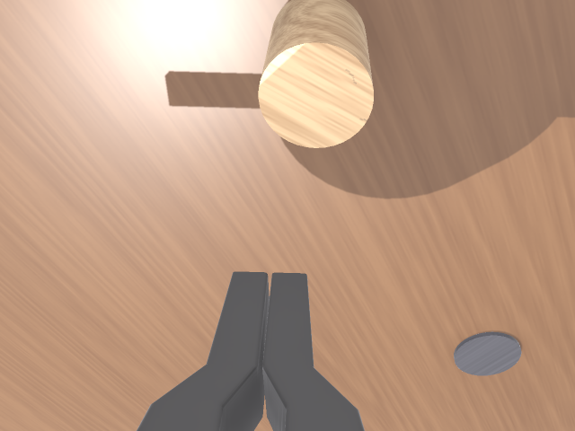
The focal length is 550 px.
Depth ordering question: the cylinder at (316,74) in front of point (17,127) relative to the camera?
Yep.
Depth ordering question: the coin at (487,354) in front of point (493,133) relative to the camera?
Nope.
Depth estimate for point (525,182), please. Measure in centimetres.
About 15.9 cm from the camera.
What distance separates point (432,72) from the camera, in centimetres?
Looks like 14.0 cm.
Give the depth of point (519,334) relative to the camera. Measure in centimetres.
About 20.3 cm.
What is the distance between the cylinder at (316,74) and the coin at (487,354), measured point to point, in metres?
Roughly 0.148 m.
